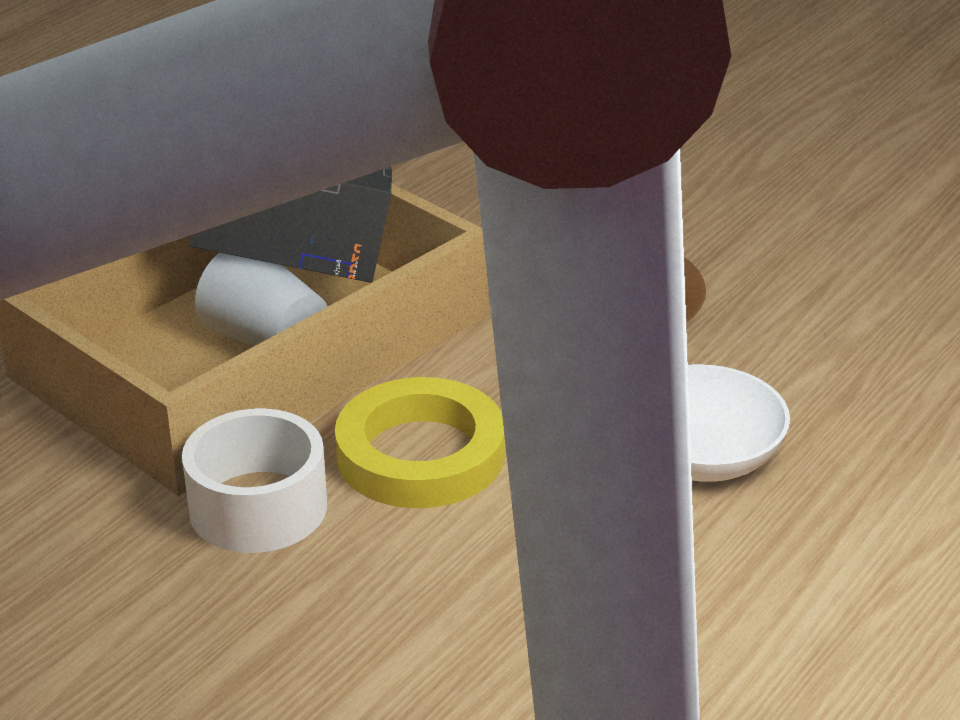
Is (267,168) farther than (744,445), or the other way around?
(744,445)

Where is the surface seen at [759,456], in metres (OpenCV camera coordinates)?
(0.183, 0.063, 1.222)

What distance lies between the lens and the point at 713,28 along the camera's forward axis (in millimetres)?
524

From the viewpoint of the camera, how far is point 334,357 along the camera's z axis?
130.9 cm

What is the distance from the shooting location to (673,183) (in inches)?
23.11

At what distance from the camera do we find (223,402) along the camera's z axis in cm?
124.3

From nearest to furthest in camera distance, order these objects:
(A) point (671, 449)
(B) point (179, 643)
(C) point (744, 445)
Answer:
(A) point (671, 449) → (B) point (179, 643) → (C) point (744, 445)

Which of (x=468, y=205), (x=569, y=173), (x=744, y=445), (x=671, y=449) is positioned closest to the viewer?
(x=569, y=173)

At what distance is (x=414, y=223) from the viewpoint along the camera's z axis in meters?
1.42

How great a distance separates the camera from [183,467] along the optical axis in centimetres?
120.1

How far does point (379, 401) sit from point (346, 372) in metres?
0.04

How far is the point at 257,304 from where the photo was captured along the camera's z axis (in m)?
1.33

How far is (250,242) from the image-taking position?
1336 millimetres

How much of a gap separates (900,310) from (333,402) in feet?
1.45

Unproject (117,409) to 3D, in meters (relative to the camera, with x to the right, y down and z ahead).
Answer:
(-0.245, 0.033, 1.257)

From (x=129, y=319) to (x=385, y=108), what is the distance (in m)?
0.90

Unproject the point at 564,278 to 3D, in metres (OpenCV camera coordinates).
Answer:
(0.027, -0.026, 0.587)

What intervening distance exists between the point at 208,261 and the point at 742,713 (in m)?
0.59

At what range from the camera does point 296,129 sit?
1.790 feet

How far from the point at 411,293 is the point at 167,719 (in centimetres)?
39.0

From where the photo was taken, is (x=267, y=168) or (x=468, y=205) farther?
(x=468, y=205)

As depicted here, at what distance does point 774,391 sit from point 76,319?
0.51m

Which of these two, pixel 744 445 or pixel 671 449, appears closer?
pixel 671 449
